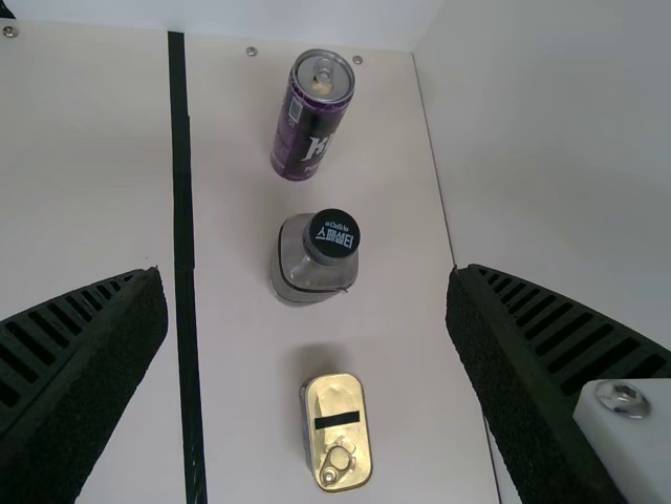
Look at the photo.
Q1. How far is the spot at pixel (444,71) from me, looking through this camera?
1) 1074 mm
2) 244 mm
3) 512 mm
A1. 3

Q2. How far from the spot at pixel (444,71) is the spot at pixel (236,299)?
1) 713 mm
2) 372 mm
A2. 2

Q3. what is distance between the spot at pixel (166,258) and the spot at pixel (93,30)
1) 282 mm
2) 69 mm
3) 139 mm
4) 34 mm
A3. 1

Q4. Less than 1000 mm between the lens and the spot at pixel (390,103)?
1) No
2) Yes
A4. 2

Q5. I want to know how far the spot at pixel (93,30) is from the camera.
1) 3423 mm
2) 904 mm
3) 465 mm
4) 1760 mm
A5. 3

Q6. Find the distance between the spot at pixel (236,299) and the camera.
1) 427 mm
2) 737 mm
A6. 1

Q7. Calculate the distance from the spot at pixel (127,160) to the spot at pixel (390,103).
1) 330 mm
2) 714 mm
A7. 1

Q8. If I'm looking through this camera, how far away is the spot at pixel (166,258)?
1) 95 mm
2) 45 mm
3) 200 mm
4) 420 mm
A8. 4

